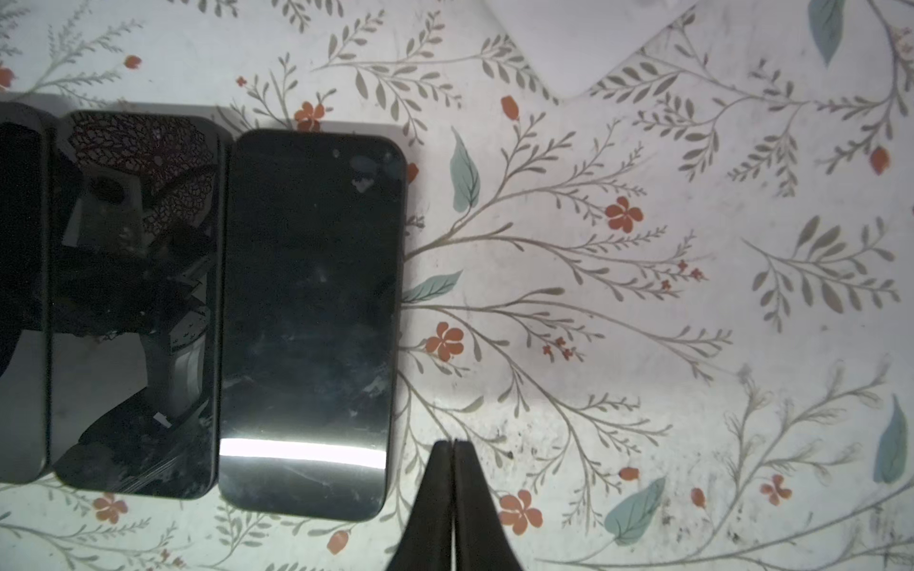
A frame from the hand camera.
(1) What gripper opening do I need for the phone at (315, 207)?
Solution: Close to 2.8 inches.
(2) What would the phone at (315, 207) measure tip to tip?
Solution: It's about 5.7 inches long.
